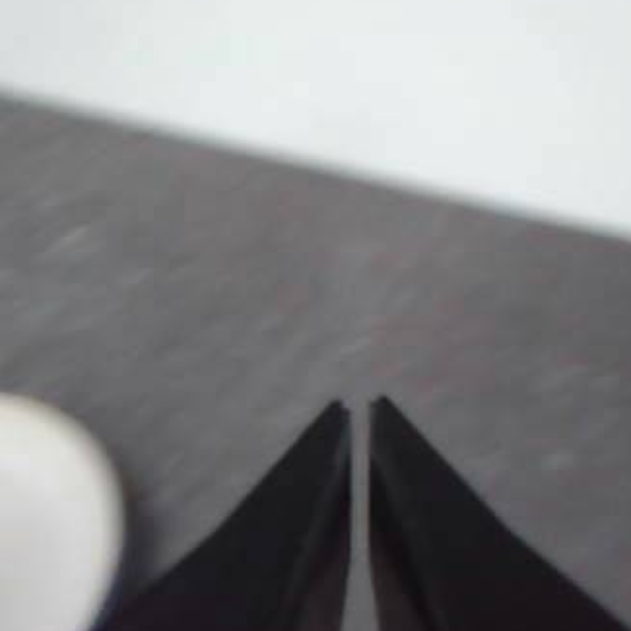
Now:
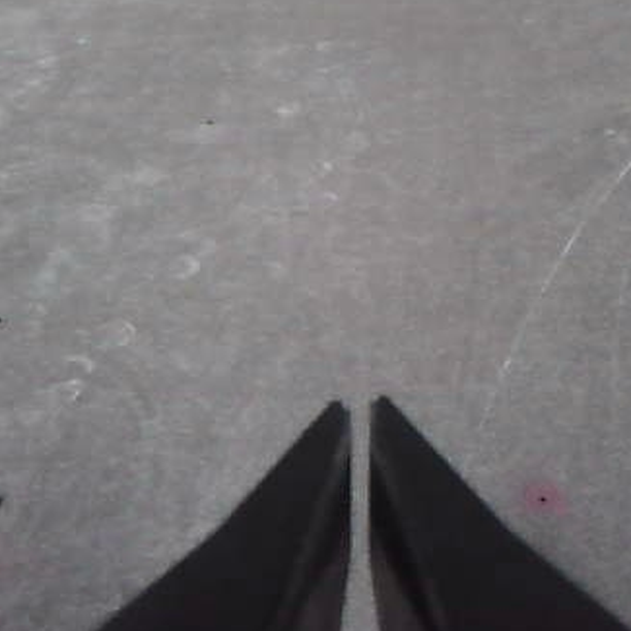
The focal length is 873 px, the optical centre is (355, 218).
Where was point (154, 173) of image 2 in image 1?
hidden
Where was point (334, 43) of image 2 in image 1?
[627, 386]
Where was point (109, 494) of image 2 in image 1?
out of view
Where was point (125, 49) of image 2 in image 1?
[442, 330]
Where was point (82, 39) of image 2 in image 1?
[409, 305]
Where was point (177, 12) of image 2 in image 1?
[493, 293]
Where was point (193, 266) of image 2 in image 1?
out of view
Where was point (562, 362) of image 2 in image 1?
out of view
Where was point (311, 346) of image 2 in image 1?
out of view
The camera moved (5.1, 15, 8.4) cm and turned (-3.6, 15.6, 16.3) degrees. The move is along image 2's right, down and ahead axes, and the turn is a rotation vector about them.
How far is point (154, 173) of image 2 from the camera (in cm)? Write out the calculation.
In image 1: hidden, so can't triangulate
Depth by eye ~ 41.7 cm
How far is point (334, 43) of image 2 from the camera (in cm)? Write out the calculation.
In image 1: (627, 386)
Lens distortion: small
Without the rotation = (627, 386) rotated by (3.6, -15.6, -16.3) degrees = (409, 278)
Disparity in y = 278 - 43 = 235 px
Pixels from centre = 278 - 218 = 60 px
Depth = (focal length * move down - pixels from centre * move ahead) / disparity = (873 * 15 - 60 * 8.4) / 235 = (13095 - 504) / 235 = 12591 / 235 = 53.6 cm
